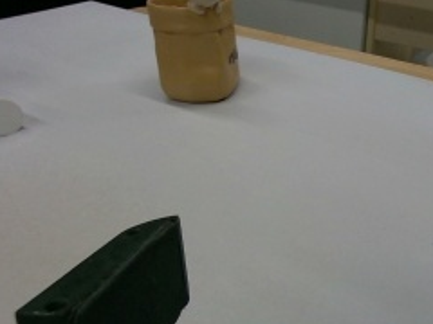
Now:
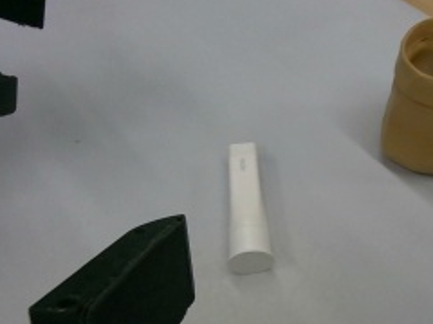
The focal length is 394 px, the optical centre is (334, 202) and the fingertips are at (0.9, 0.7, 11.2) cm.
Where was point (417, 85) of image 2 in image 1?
[159, 17]
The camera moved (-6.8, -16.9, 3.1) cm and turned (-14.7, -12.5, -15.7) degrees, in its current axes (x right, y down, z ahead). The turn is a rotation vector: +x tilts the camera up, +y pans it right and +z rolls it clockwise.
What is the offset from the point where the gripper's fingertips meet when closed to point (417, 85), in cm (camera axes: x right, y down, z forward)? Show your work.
Same point in image 1: (159, 17)
Lens distortion: small
With the camera's turn undone = (159, 17) rotated by (14.7, 12.5, 15.7) degrees = (308, -145)
Disparity in y = -145 − 85 = -230 px
Pixels from centre = -145 − 202 = -347 px
Depth = (focal length × move down − pixels from centre × move ahead) ÷ disparity = (394 × (-16.9) − (-347) × 3.1) ÷ (-230) = (-6658.6 − (-1075.7)) ÷ (-230) = -5582.9 ÷ (-230) = 24.3 cm
Right of the camera = (x − centre x) × depth ÷ focal length = (417 − 334) × 24.3 ÷ 394 = 5.1 cm
Down from the camera = (y − centre y) × depth ÷ focal length = (85 − 202) × 24.3 ÷ 394 = -7.2 cm
Offset = (right, down, depth) − fingertips = (5.1, -7.2, 24.3) − (0.9, 0.7, 11.2) = (4.2, -7.9, 13.1) cm
Between the fingers? no
